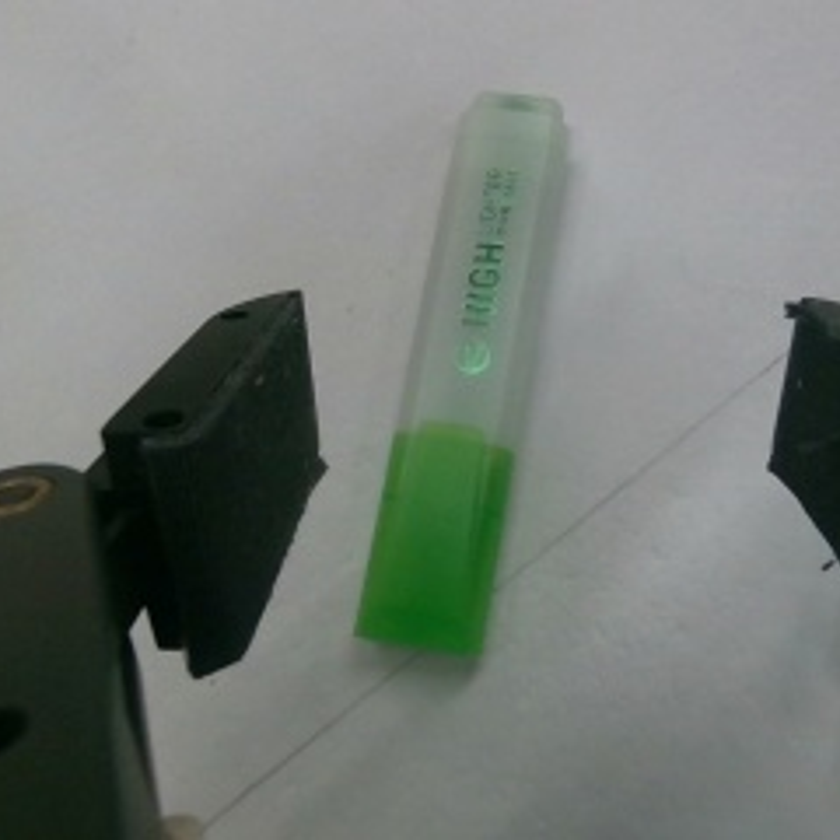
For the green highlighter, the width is 2 cm.
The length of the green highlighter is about 12 cm.
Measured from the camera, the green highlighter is 14 cm away.
